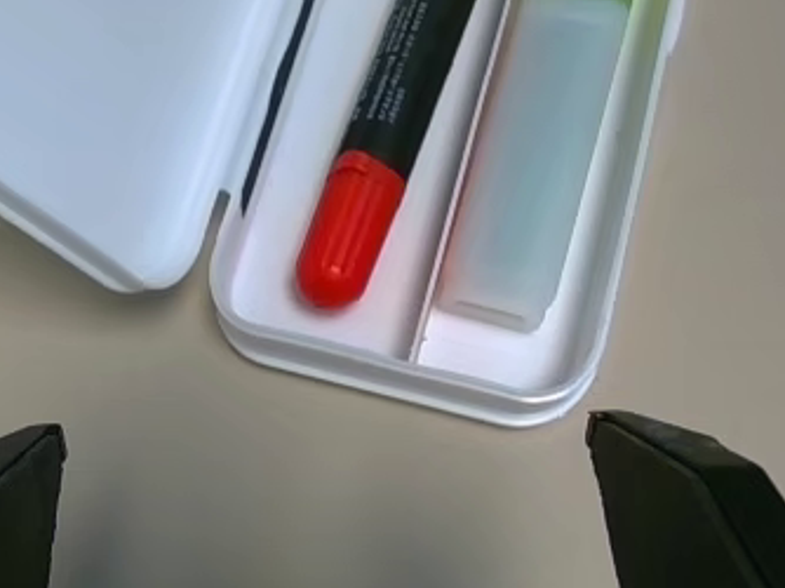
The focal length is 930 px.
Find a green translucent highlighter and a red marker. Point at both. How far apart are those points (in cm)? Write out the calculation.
Green translucent highlighter: pixel (553, 74), depth ≈ 21.1 cm
Red marker: pixel (433, 8), depth ≈ 21.6 cm
Offset in the image plane ≈ 3.1 cm
Depth offset = 21.6 − 21.1 = 0.5 cm
Distance = √(offset in the image plane² + depth offset²) = √(3.1² + 0.5²) = 3.1 cm
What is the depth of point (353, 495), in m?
0.199
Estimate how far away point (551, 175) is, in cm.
20.5
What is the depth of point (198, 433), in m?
0.204
